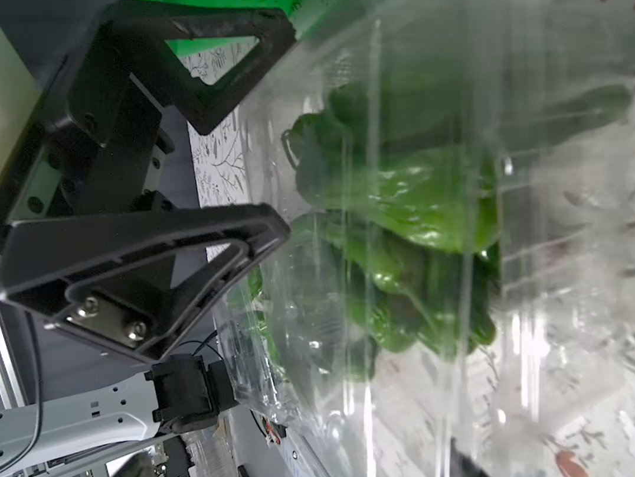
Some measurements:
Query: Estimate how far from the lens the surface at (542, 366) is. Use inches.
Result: Around 6 inches.
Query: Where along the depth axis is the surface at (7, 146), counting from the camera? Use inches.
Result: Around 6 inches.
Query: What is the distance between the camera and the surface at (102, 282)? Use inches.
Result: Around 5 inches.
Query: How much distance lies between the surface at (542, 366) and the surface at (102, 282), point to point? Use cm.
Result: Around 16 centimetres.
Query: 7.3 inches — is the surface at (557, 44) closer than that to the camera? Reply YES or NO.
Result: YES.
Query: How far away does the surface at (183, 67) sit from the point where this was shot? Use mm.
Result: Around 192 millimetres.
